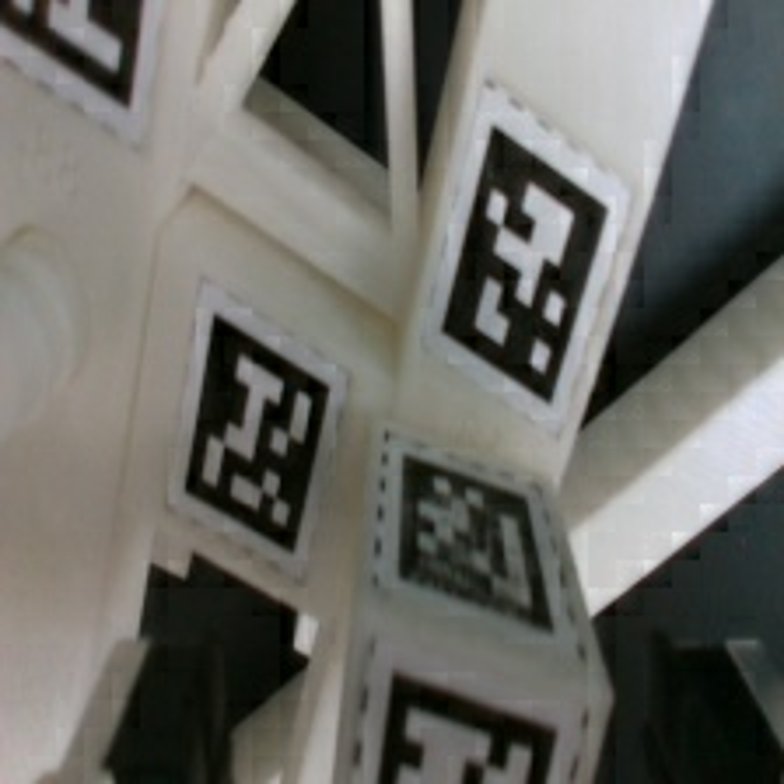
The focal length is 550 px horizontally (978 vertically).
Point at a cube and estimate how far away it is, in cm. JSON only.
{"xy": [474, 656], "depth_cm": 6.8}
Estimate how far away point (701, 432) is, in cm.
16.9
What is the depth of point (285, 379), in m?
0.09
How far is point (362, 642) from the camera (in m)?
0.07
